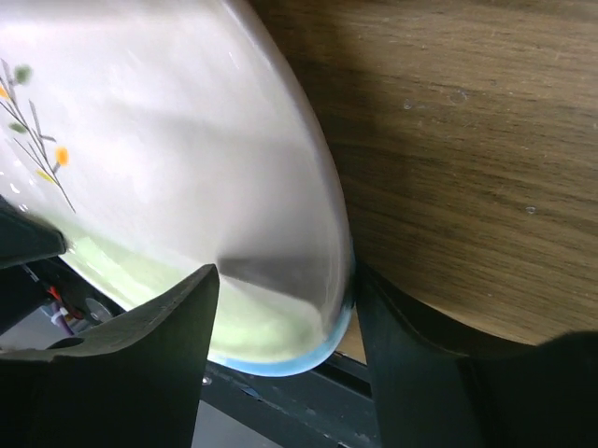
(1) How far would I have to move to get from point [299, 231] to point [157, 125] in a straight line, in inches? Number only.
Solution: 2.4
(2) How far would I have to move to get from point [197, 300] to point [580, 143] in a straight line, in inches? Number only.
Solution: 4.6
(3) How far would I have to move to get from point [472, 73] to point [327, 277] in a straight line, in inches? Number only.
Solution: 3.1
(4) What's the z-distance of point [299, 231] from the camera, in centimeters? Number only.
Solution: 12.6
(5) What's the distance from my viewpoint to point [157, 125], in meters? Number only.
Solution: 0.127
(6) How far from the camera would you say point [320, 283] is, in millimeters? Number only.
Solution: 135
